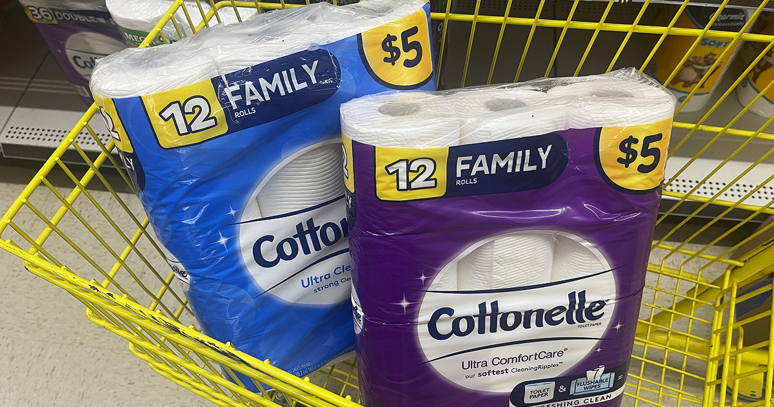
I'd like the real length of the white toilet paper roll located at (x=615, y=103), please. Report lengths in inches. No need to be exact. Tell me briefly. That's around 5 inches.
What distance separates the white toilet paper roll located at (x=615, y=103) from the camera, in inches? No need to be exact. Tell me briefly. Close to 25 inches.
